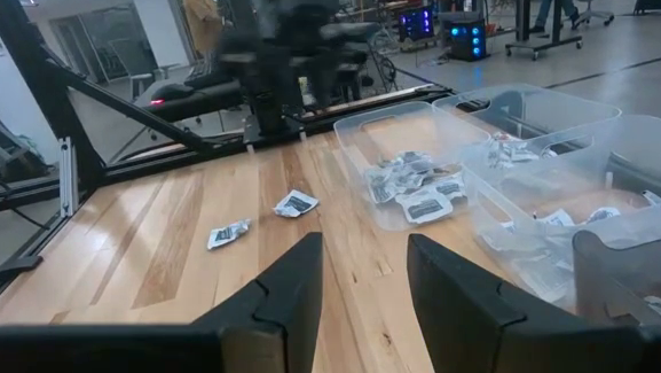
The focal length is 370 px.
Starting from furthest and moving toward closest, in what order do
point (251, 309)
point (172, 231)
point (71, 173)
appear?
point (71, 173) → point (172, 231) → point (251, 309)

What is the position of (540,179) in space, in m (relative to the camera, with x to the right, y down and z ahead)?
(0.229, -0.008, 0.405)

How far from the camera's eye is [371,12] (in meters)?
2.757

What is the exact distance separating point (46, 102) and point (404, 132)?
23.48 inches

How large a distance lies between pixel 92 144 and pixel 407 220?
0.640 metres

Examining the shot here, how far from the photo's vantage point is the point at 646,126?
34.7cm

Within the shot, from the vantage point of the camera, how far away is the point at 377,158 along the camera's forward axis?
558mm

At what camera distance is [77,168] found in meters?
0.658

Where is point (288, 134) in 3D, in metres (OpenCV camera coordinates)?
(-0.081, -0.098, 0.707)

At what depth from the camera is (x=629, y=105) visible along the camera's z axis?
227.1 cm

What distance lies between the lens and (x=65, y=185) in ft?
1.966

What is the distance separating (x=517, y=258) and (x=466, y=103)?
0.394 meters

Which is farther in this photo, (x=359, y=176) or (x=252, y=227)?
(x=359, y=176)

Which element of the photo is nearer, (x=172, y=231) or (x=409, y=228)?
(x=409, y=228)

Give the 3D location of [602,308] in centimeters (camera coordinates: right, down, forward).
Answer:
(15.5, 6.9, 21.2)

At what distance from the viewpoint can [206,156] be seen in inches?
27.38

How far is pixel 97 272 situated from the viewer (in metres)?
0.422

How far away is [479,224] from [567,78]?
2.984 meters

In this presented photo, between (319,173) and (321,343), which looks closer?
(321,343)

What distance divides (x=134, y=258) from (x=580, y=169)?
51.2 centimetres

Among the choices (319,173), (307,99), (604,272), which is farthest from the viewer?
(319,173)

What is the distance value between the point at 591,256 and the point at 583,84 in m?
3.130

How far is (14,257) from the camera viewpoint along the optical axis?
0.491 metres
